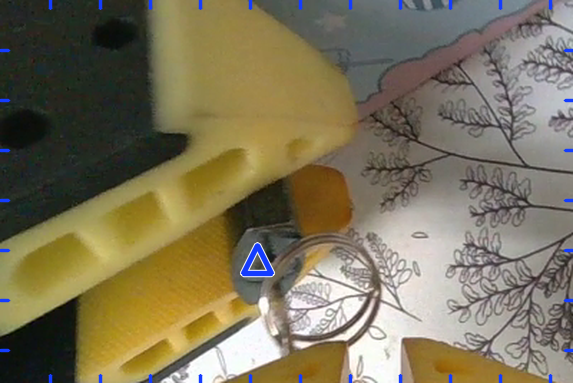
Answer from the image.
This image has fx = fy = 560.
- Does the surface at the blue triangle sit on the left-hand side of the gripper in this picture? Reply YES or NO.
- YES
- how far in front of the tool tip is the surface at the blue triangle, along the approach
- 1.0cm
